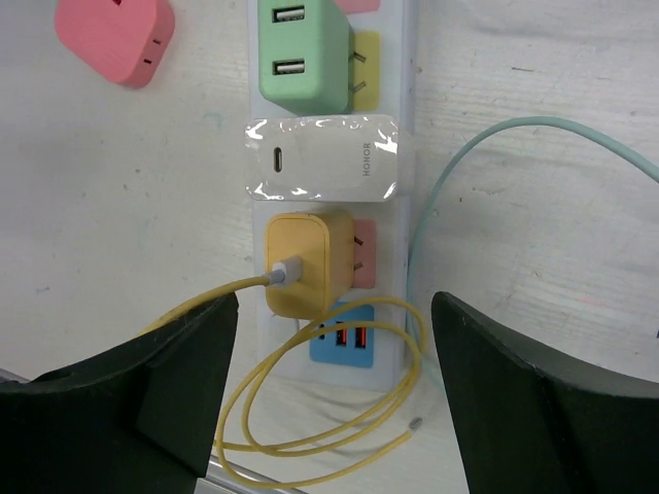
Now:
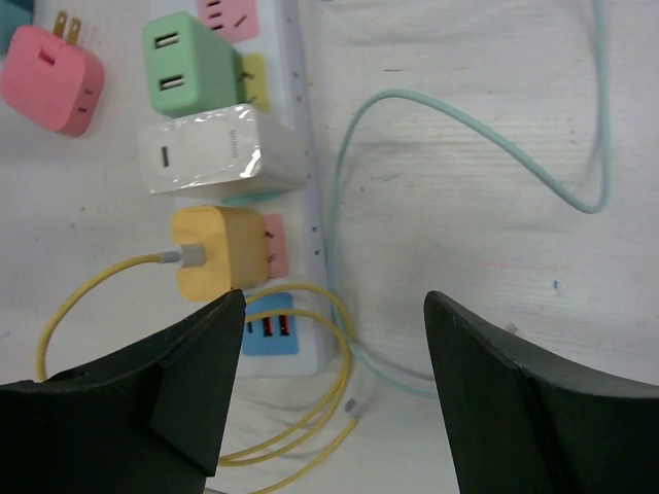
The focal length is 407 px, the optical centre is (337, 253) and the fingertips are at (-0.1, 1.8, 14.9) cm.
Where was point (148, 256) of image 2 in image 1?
[256, 279]
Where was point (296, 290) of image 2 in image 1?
[381, 304]
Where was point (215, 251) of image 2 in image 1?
[314, 266]
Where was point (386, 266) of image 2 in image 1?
[473, 285]
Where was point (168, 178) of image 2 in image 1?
[280, 185]
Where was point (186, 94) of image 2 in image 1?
[306, 84]
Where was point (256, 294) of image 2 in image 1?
[342, 307]
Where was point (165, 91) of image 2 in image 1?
[279, 76]
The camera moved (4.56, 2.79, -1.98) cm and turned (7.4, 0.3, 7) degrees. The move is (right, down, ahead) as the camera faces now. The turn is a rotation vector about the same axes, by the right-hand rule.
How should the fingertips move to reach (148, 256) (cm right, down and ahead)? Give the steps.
Match in image 1: (256, 279)
Lens distortion: small
Corrected for the turn = (256, 279) rotated by (-7.4, -0.3, -7) degrees = (259, 343)
Parallax in x = 259 - 148 = 111 px
Pixels from centre = 259 - 337 = -78 px
Depth = (focal length * move right - pixels from centre * move ahead) / parallax = (407 * 4.56 - (-78) * (-1.98)) / 111 = (1855.92 - 154.44) / 111 = 1701.48 / 111 = 15.3 cm
Right of the camera = (x - centre x) * depth / focal length = (148 - 337) * 15.3 / 407 = -7.1 cm
Down from the camera = (y - centre y) * depth / focal length = (256 - 253) * 15.3 / 407 = 0.1 cm
From the fingertips = (right, down, depth) - fingertips = (-7.1, 0.1, 15.3) - (-0.1, 1.8, 14.9) = (-7.0, -1.7, 0.4) cm
Is that point where the fingertips would close? no
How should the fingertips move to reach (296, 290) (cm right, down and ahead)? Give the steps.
Match in image 1: (381, 304)
Lens distortion: small
Corrected for the turn = (381, 304) rotated by (-7.4, -0.3, -7) degrees = (389, 353)
Parallax in x = 389 - 296 = 93 px
Pixels from centre = 389 - 337 = 52 px
Depth = (focal length * move right - pixels from centre * move ahead) / parallax = (407 * 4.56 - 52 * (-1.98)) / 93 = (1855.92 - (-102.96)) / 93 = 1958.88 / 93 = 21.1 cm
Right of the camera = (x - centre x) * depth / focal length = (296 - 337) * 21.1 / 407 = -2.1 cm
Down from the camera = (y - centre y) * depth / focal length = (290 - 253) * 21.1 / 407 = 1.9 cm
From the fingertips = (right, down, depth) - fingertips = (-2.1, 1.9, 21.1) - (-0.1, 1.8, 14.9) = (-2.0, 0.1, 6.2) cm
Is that point where the fingertips would close? no
